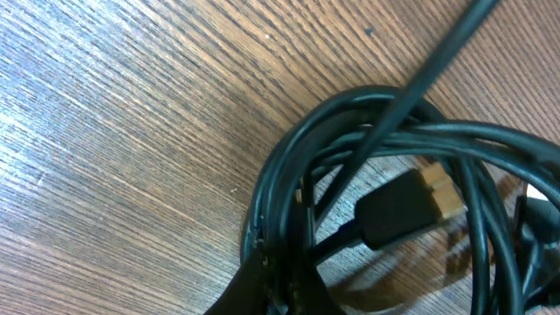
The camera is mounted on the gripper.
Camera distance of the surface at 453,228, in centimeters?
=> 13.4
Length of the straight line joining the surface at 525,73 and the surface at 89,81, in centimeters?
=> 16.0
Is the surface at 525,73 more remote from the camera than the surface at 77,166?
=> Yes
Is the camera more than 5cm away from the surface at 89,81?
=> Yes
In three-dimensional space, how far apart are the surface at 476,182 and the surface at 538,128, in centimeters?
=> 5.0
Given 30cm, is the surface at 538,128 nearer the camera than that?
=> Yes
